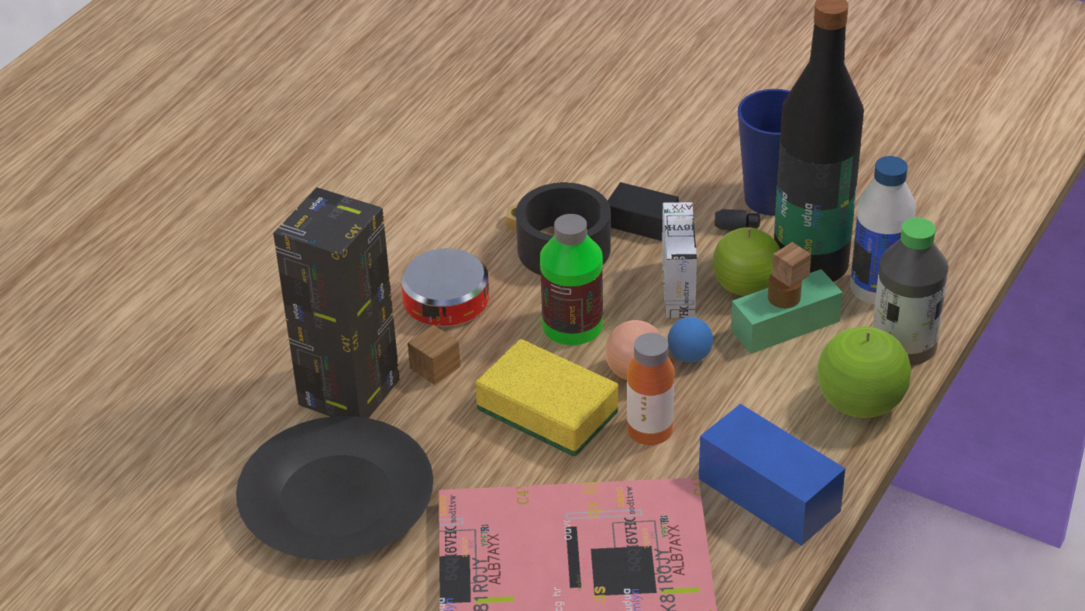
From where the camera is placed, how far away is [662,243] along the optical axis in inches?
78.73

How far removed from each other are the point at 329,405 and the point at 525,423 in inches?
7.16

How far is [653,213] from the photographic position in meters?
2.028

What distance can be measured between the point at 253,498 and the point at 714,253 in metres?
0.510

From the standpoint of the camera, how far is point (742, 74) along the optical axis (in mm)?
2255

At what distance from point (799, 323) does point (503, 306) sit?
0.288 meters

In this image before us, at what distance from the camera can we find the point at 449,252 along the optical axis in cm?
198.2

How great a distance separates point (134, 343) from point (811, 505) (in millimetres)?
678

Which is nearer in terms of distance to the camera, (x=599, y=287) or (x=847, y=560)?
(x=599, y=287)

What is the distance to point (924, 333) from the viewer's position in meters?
1.872

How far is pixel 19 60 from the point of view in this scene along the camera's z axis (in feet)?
7.580

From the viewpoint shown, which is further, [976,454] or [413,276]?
[976,454]

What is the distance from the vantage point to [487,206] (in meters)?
2.090

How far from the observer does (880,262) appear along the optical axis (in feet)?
6.091

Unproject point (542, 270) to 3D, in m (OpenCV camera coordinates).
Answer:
(0.000, -0.032, 1.892)

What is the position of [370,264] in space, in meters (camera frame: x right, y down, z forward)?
(-0.150, -0.036, 1.772)

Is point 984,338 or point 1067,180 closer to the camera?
point 1067,180
